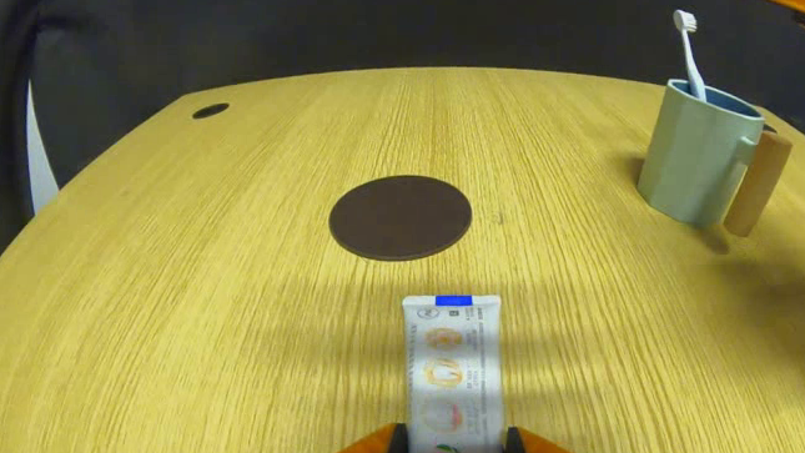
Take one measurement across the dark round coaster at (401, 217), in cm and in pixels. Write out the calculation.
Real size ≈ 9.8 cm
Opposite edges: (330, 218), (472, 218)
Apparent size = 472 - 330 = 142 px
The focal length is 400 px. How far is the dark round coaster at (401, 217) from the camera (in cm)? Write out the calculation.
Depth = focal length · real size / apparent size = 400 · 9.8 / 142 = 27.6 cm
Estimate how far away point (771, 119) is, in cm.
53.0
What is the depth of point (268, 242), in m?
0.246
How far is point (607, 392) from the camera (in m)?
0.173
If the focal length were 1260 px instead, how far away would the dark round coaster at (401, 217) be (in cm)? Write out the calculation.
Depth = focal length · real size / apparent size = 1260 · 9.8 / 142 = 87.0 cm
